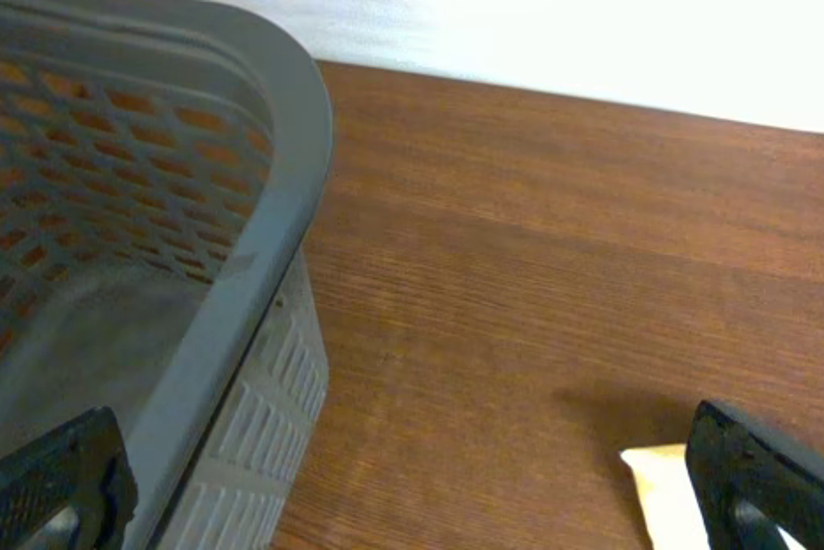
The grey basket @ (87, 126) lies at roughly 29.4cm from the camera.
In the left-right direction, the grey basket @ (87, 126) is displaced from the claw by 16.6cm left.
